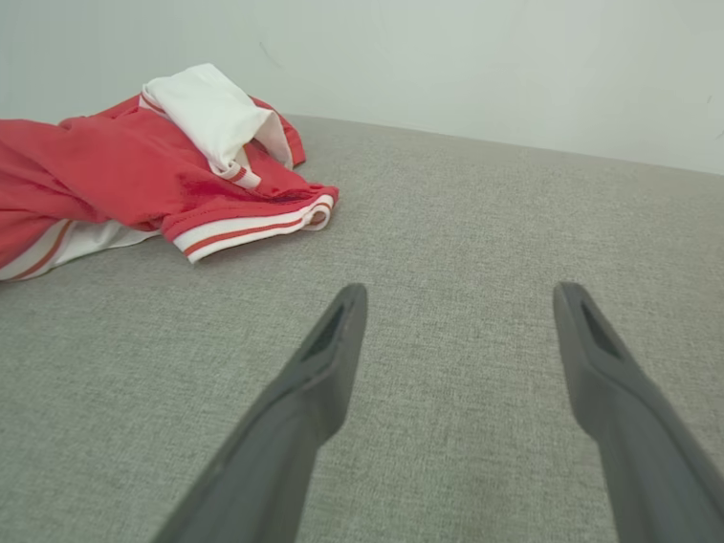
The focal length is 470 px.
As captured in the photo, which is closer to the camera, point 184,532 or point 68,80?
point 184,532

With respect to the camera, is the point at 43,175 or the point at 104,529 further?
the point at 43,175

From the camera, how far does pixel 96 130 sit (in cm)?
27.8

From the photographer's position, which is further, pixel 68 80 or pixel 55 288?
pixel 68 80

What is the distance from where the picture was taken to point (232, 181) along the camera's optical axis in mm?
287

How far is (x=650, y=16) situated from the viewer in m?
0.48

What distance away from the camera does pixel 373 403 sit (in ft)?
0.65

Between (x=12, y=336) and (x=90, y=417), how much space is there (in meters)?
0.07

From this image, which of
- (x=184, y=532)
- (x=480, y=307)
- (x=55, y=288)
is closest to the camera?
(x=184, y=532)

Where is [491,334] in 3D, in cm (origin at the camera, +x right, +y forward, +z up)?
(6.3, 22.0, -3.1)

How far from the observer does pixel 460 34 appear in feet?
1.83

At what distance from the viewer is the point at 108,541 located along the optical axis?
6.71 inches

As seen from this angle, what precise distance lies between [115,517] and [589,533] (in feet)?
0.55

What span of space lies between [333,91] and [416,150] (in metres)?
0.28

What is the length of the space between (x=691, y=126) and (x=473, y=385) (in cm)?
53.9

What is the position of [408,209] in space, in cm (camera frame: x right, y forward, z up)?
(3.2, 31.4, 4.1)

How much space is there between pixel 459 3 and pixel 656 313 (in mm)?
467

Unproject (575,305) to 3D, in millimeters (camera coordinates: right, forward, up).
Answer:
(45, 93, -7)

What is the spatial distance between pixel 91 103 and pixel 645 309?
80.6 centimetres

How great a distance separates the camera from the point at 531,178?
1.167ft

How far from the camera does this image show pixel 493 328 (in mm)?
223

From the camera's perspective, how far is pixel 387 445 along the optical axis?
184mm

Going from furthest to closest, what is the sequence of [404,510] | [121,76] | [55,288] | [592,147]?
[121,76] > [592,147] > [55,288] > [404,510]
